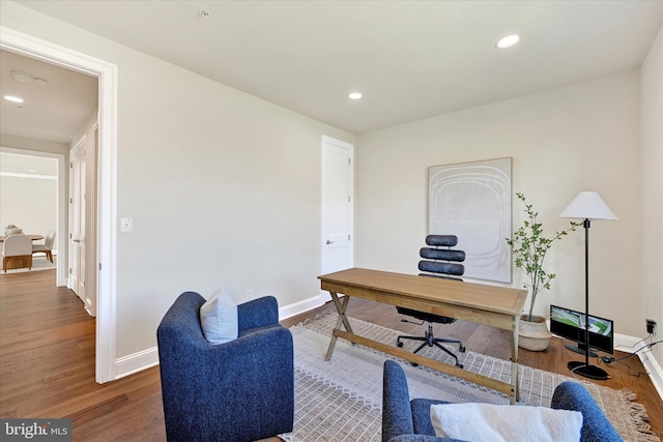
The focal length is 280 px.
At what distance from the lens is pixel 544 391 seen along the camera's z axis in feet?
6.81

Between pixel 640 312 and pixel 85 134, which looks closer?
pixel 640 312

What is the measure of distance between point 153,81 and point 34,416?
8.66ft

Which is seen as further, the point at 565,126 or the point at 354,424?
the point at 565,126

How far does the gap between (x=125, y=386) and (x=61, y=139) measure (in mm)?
4961

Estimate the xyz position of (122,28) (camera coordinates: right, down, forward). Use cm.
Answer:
(-157, -145, 210)

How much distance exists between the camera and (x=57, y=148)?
508 centimetres

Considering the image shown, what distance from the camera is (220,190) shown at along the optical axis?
9.81 feet

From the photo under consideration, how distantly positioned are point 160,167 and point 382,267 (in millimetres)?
3363

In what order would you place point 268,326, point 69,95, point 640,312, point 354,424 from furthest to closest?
1. point 69,95
2. point 640,312
3. point 268,326
4. point 354,424

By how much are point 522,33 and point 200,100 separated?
9.46ft

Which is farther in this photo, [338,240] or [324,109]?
[338,240]

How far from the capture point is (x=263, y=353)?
158 centimetres

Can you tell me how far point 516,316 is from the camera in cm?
164

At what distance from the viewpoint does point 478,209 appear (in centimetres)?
357

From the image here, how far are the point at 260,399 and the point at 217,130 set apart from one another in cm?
253

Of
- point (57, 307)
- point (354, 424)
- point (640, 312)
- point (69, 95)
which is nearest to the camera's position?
point (354, 424)

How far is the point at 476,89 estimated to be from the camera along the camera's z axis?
3.10 m

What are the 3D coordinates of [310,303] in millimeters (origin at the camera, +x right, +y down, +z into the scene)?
(-306, 1194, 4020)

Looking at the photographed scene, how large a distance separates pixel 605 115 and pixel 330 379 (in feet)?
12.1

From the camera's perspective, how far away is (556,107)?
3.08 m

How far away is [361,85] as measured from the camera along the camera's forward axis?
3039 millimetres

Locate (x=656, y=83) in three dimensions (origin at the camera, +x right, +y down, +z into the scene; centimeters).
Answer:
(262, -111, 225)
